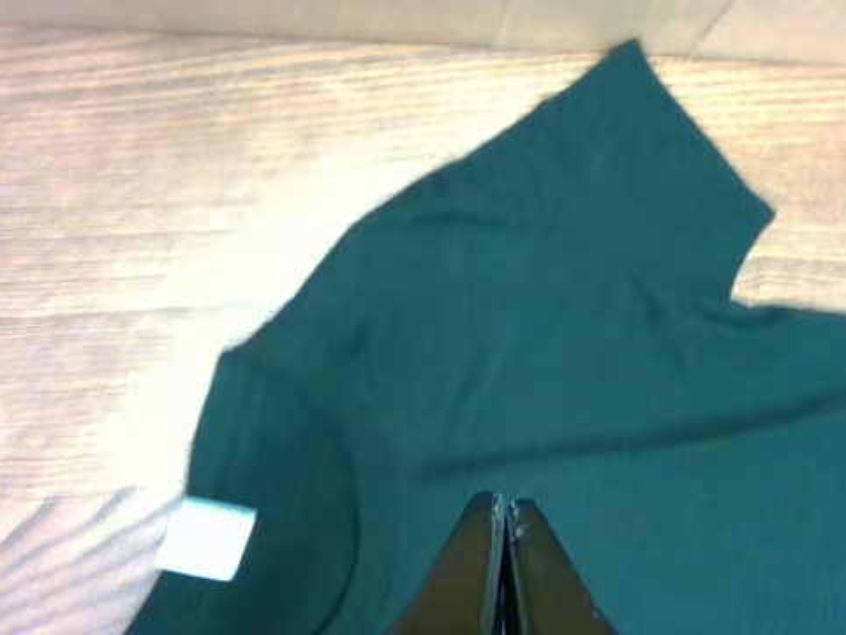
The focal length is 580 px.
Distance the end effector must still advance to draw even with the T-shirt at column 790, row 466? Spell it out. two hundred twelve millimetres
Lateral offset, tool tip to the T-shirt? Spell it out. right one hundred seventy-eight millimetres
